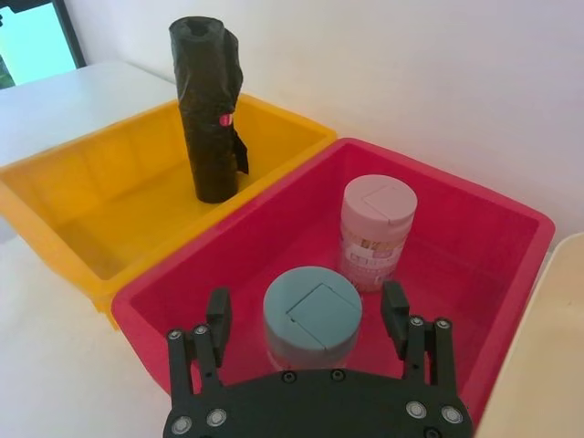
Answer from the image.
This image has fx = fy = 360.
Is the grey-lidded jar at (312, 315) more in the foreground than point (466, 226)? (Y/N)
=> Y
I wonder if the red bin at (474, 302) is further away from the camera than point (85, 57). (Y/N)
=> N
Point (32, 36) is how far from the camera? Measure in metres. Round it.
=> 0.72 metres
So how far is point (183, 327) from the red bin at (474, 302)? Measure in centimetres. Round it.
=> 21 centimetres
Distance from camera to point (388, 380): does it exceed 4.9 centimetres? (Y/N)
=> Y
